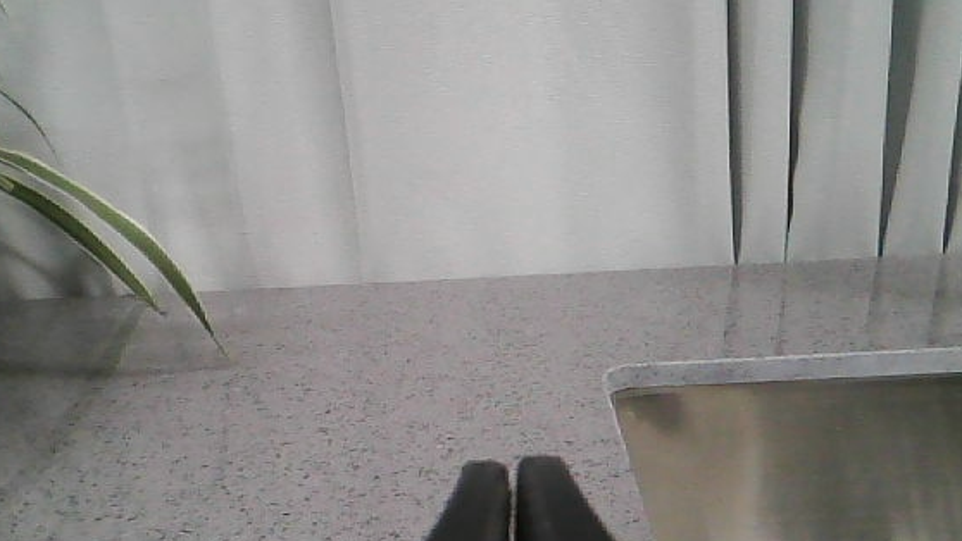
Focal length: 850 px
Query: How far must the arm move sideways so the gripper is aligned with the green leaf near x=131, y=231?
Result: left by 0.183 m
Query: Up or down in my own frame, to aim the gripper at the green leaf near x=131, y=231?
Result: down
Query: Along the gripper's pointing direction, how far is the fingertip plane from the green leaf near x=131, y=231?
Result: 0.316 m
